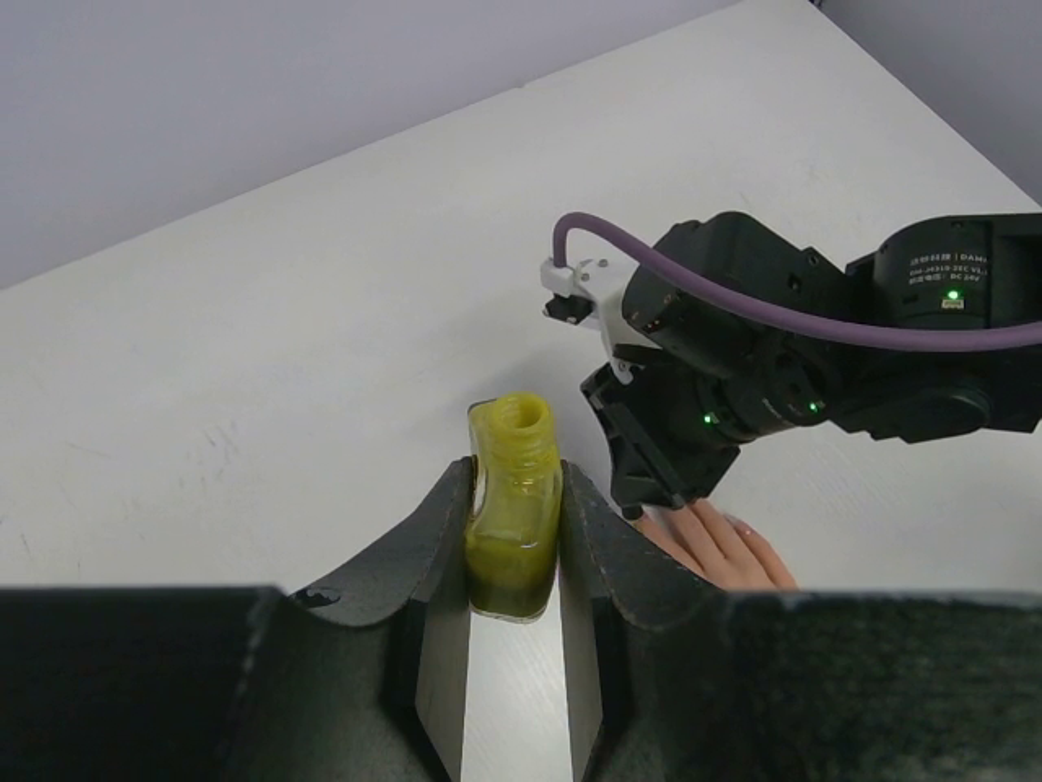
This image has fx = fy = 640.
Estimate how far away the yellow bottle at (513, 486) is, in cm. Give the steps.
Real span: about 4.4 cm
Edges: (508, 617), (517, 394)
Span in pixels = sqrt((517 - 508)^2 + (617 - 394)^2) = 223 px
Distance = focal length * real span / span in pixels = 640 * 4.4 / 223 = 12.6 cm
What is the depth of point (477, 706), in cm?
44.5
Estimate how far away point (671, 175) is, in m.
0.657
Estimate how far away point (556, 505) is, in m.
0.123
